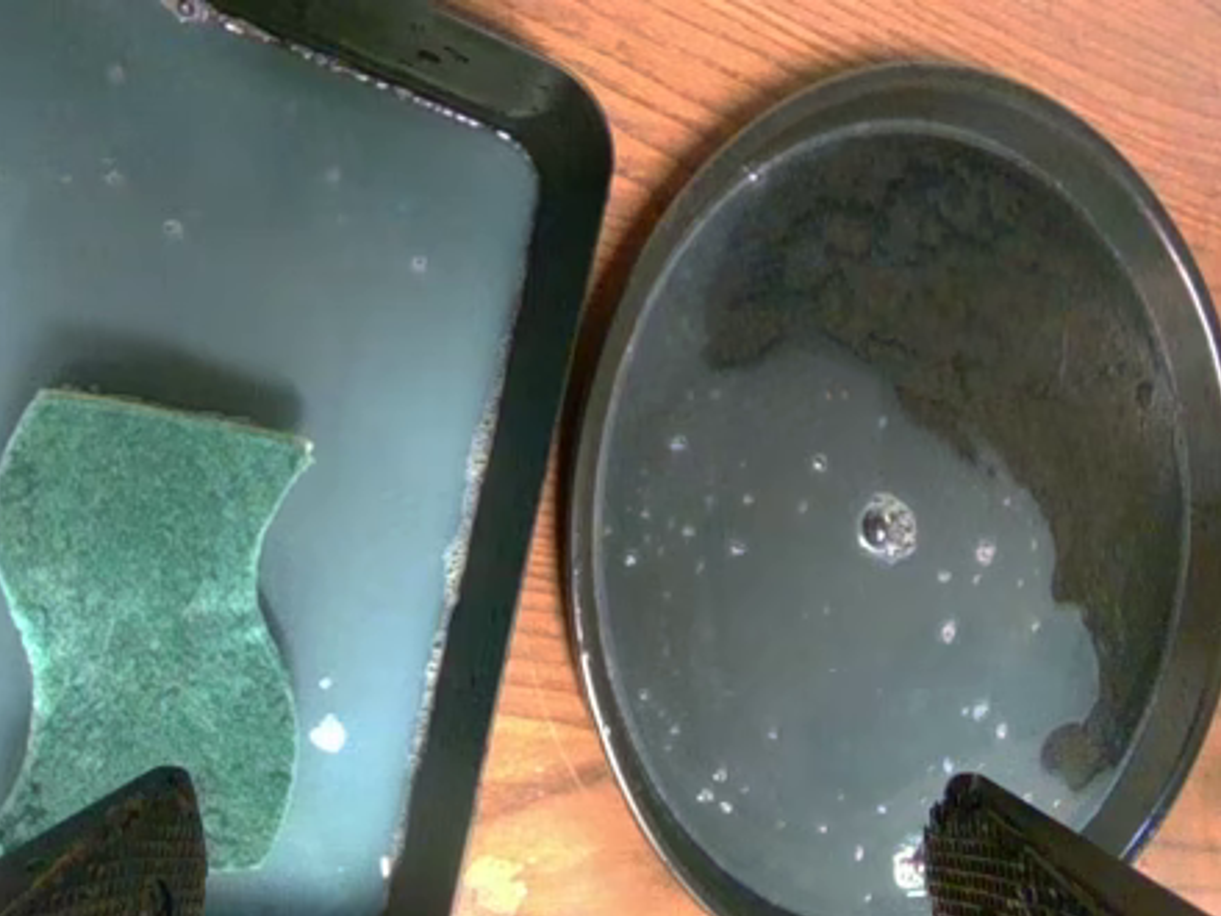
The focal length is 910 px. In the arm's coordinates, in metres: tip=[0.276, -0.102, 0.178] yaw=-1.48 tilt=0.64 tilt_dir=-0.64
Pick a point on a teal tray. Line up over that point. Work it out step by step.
Teal tray: at (228, 251)
Where the gripper would land: (282, 622)
Error right in the image ≈ -0.017 m
Error up in the image ≈ 0.104 m
Image right, in the arm's axes = (cos(yaw), sin(yaw)) = (cos(-1.48), sin(-1.48)) = (0.091, -0.996)
Image up, in the arm's axes = (-sin(yaw), cos(yaw)) = (0.996, 0.091)
Move = error right × image right + error up × image up = -0.017 × (0.091, -0.996) + 0.104 × (0.996, 0.091) = (0.102, 0.026) m
Goal = tip + move = (0.276, -0.102) + (0.102, 0.026) = (0.378, -0.076) m
Length of the move = √(0.102² + 0.026²) = 0.105 m
Lined up before moving (within 0.02 m)? 0.105 ≥ 0.02, so no
